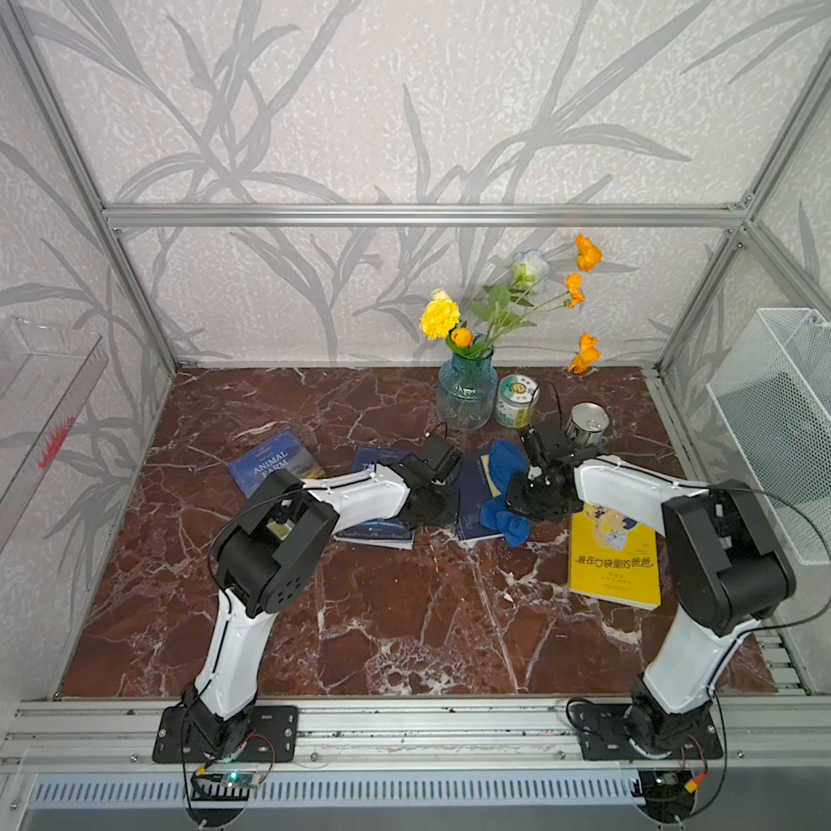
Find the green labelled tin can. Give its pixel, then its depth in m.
(518, 392), 1.068 m
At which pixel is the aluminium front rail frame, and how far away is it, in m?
(766, 736), 0.773 m
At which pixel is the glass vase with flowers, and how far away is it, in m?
(468, 386), 1.042 m
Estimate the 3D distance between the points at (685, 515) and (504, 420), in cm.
60.5
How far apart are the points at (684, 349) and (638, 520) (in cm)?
75.9
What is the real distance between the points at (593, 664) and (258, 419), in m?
0.794
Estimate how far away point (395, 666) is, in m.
0.814
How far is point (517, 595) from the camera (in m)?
0.888
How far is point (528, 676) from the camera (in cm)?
80.5
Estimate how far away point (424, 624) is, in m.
0.857
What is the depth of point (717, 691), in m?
0.794
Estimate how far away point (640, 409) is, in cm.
115.9
